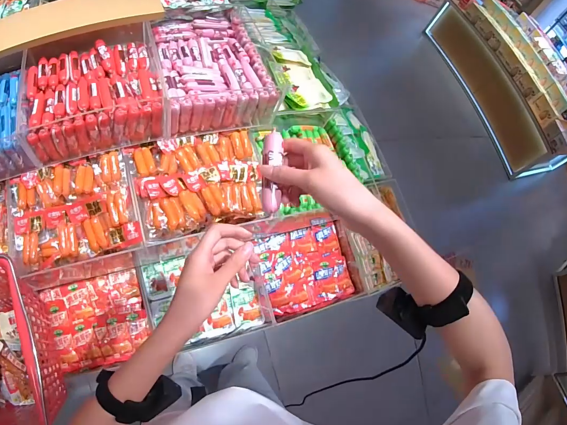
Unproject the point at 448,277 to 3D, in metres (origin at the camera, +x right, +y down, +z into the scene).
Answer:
(0.165, 0.058, 0.290)

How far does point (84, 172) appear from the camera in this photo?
0.57 meters

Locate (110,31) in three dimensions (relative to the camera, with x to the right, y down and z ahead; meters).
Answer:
(-0.359, -0.419, 0.583)

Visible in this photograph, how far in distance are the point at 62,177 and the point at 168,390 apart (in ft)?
1.53

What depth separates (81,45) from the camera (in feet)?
1.79

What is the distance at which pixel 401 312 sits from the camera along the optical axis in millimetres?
327

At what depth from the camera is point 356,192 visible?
0.977 ft

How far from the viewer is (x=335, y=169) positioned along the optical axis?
309 millimetres

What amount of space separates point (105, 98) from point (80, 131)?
7.6 centimetres

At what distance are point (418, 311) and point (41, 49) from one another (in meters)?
0.81

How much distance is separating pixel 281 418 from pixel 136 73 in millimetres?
645

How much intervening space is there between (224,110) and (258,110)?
0.08 metres

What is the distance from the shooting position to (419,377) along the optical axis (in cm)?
86.8

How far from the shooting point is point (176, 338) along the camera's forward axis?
0.30 meters

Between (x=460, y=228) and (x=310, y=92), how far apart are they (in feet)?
5.84

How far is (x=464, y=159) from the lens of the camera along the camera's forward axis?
2.23 meters

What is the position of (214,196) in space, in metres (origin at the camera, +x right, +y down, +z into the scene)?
(-0.135, -0.032, 0.644)

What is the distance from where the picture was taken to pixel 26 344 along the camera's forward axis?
339 millimetres
